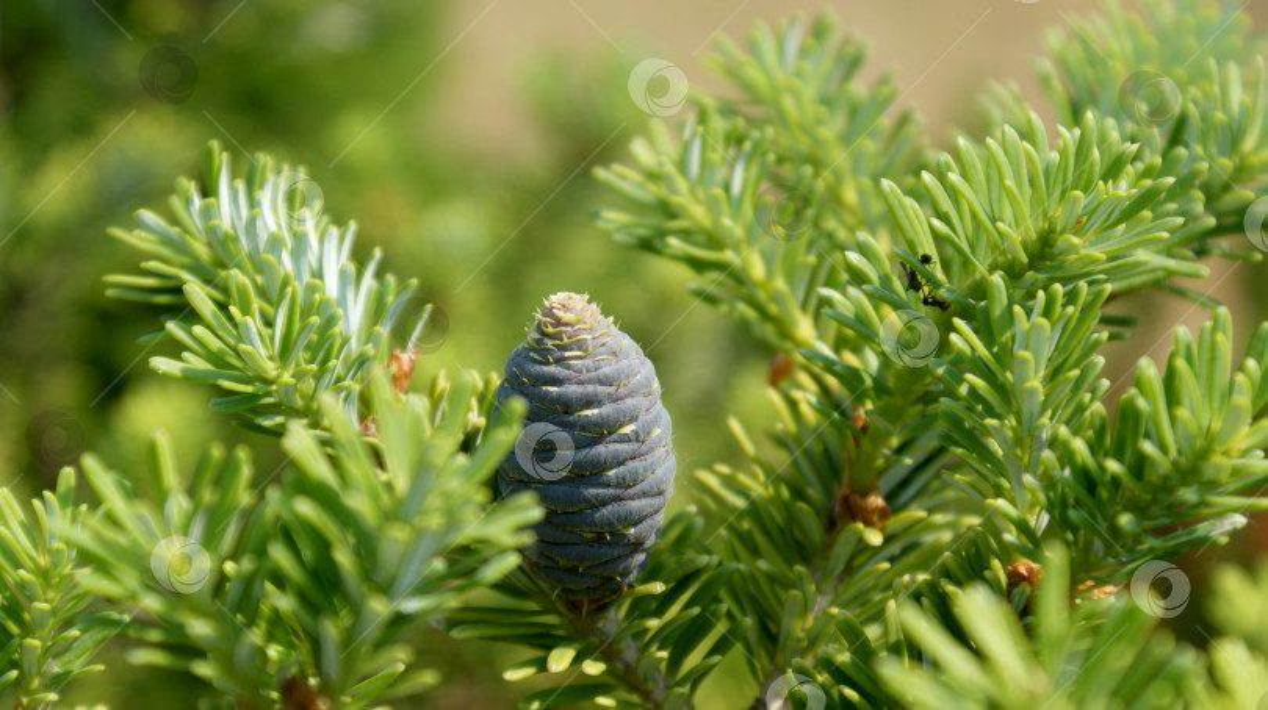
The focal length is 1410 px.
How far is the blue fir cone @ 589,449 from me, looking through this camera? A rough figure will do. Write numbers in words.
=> two hundred twenty-two millimetres
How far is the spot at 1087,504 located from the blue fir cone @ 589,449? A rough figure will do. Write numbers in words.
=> seventy-six millimetres
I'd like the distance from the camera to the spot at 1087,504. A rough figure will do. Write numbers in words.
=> two hundred nine millimetres
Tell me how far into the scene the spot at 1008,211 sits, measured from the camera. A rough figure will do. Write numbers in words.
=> two hundred twenty-five millimetres
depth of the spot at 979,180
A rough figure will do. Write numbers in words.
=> two hundred twenty-one millimetres
